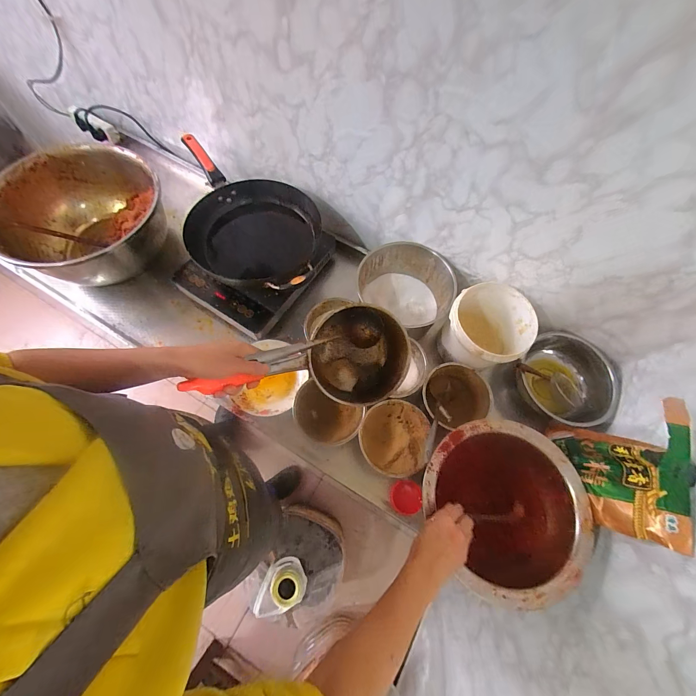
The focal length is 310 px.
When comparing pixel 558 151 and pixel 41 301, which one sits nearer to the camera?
pixel 558 151

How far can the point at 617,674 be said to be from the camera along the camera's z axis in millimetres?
450

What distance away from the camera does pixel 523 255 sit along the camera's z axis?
2.172 feet

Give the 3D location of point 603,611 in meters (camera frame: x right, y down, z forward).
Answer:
(0.418, 0.430, 0.506)

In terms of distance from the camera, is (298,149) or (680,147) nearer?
(680,147)

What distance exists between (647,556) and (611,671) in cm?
17.6

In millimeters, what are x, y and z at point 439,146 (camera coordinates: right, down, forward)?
(168, -370, 568)

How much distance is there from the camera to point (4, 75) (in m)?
1.138

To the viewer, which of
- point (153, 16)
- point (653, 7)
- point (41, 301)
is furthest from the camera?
point (41, 301)

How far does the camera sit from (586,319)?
718mm

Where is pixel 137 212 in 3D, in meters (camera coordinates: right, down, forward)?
(-0.610, -0.392, 0.895)

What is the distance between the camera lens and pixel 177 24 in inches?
24.65

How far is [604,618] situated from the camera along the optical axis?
50.0 cm

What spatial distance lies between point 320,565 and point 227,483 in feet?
1.628

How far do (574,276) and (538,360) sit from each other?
9.96 inches

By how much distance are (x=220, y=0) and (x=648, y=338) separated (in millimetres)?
1045

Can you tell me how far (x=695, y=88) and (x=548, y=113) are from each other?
5.96 inches

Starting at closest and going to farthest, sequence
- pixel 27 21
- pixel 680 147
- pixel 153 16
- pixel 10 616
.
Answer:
1. pixel 10 616
2. pixel 680 147
3. pixel 153 16
4. pixel 27 21

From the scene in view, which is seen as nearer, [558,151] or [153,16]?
[558,151]

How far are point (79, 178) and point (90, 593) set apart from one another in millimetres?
1096

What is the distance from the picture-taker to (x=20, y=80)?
113.1 centimetres

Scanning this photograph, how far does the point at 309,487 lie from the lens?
4.052ft

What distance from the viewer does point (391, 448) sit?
0.653 metres
